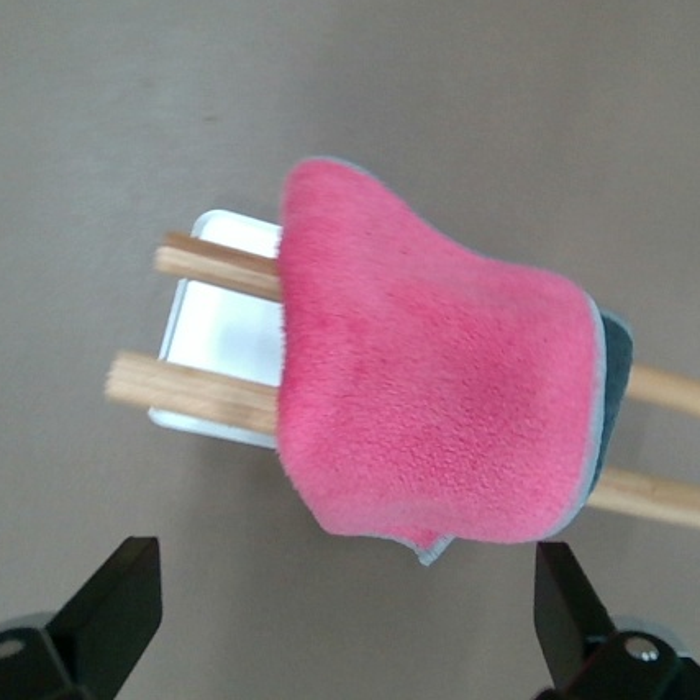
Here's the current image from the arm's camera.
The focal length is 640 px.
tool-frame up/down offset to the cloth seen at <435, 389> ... Up: 36 mm.
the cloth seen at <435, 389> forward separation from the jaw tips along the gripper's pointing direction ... 37 mm.
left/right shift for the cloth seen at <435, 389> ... Right: 24 mm.
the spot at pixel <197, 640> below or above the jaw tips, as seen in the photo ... Below.
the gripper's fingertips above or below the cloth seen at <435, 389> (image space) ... Below.
